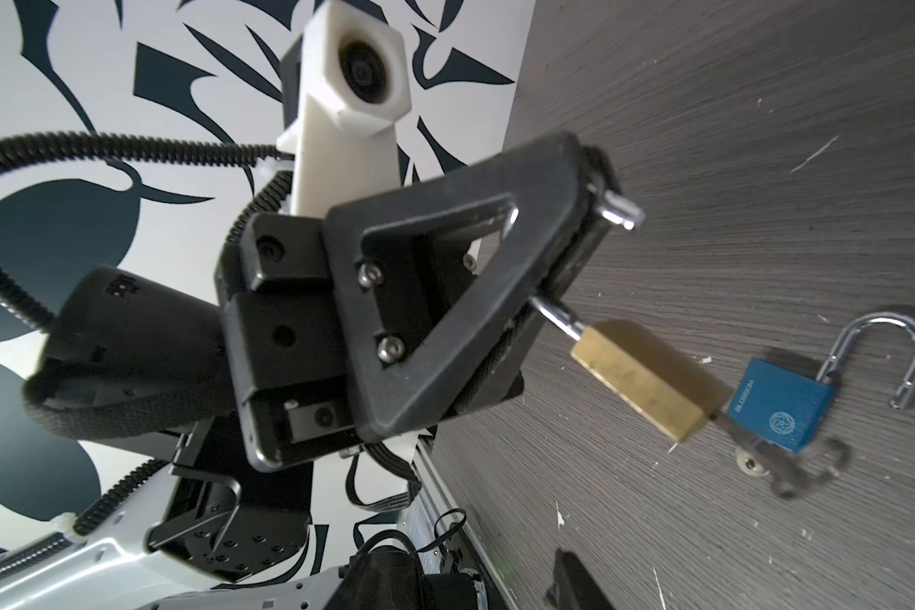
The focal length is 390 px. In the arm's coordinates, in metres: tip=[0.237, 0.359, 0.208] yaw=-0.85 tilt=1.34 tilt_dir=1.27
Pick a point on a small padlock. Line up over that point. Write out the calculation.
Small padlock: pixel (778, 405)
Where the gripper would land: (869, 575)
Gap right in the picture ≈ 0.000 m
Gap up in the picture ≈ 0.069 m
Picture right, in the arm's axes = (cos(yaw), sin(yaw)) = (cos(-0.85), sin(-0.85)) = (0.660, -0.751)
Picture up, in the arm's axes = (-sin(yaw), cos(yaw)) = (0.751, 0.660)
Move = gap right × picture right + gap up × picture up = 0.000 × (0.660, -0.751) + 0.069 × (0.751, 0.660) = (0.052, 0.046) m
Target = tip + move = (0.237, 0.359) + (0.052, 0.046) = (0.289, 0.405) m
Length of the move = √(0.052² + 0.046²) = 0.069 m
Lined up before the move (within 0.02 m)? 0.069 ≥ 0.02, so no
